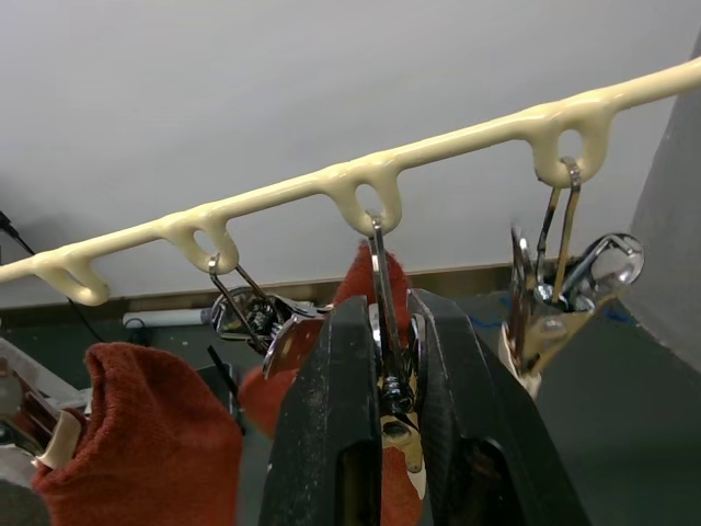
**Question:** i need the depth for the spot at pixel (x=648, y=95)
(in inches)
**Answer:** approximately 3.9 inches

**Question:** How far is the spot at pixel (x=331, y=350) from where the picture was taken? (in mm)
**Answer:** approximately 74 millimeters

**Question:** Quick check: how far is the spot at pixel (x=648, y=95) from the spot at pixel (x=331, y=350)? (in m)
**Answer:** approximately 0.094 meters

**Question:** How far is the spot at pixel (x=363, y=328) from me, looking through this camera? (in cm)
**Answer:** approximately 7.8 centimeters

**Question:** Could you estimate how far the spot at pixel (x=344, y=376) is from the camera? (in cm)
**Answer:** approximately 6.9 centimeters

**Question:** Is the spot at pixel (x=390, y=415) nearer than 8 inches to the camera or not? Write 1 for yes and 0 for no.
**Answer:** 1

